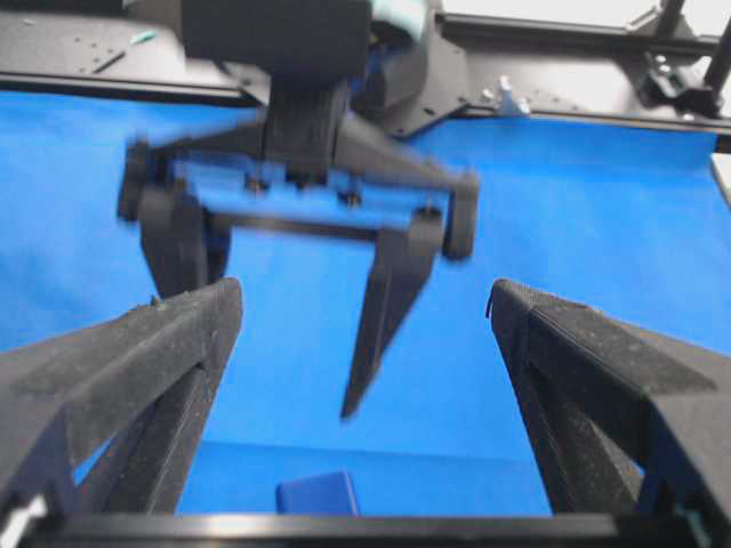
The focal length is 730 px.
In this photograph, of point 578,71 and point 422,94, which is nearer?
point 422,94

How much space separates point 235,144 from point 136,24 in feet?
1.786

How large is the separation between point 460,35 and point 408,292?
0.565 meters

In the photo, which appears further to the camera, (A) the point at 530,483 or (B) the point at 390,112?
(B) the point at 390,112

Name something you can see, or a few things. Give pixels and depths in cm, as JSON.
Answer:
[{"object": "block", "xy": [316, 492], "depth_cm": 37.7}]

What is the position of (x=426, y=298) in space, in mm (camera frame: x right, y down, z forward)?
(51, 21, 512)

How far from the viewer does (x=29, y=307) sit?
0.481m

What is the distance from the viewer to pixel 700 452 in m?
0.086

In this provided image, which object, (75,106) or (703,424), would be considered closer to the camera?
(703,424)

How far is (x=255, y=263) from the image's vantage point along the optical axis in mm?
521

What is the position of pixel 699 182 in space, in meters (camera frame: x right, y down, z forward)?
(0.295, -0.074, 0.618)

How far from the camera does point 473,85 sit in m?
0.697

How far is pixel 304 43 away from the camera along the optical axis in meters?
0.210

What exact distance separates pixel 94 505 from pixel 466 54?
2.251ft

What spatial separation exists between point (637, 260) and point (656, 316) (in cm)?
5.5

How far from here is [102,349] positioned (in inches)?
4.39

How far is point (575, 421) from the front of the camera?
0.134m

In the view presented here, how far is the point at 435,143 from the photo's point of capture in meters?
0.616
